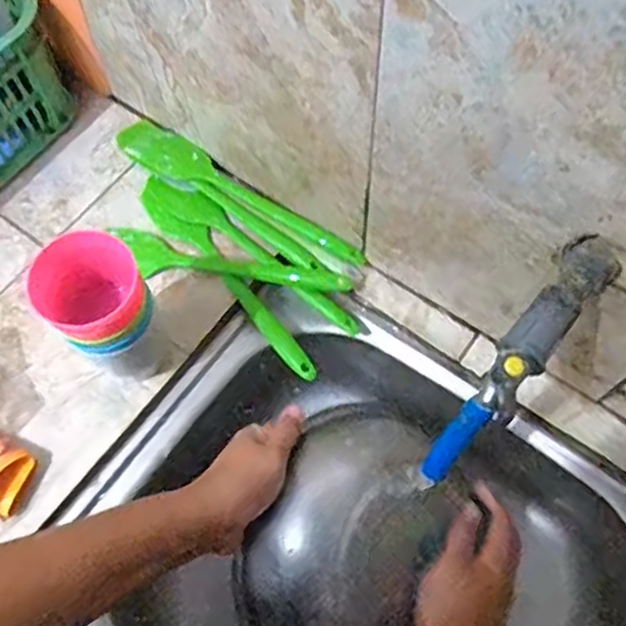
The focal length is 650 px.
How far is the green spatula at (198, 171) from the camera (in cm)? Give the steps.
Edge pixels: (119, 132), (362, 254)
Actual size ≈ 27.4 cm
Apparent size = √((362 − 119)² + (254 − 132)²) = 272 px
Depth = focal length × actual size ÷ apparent size = 650 × 27.4 ÷ 272 = 65.5 cm
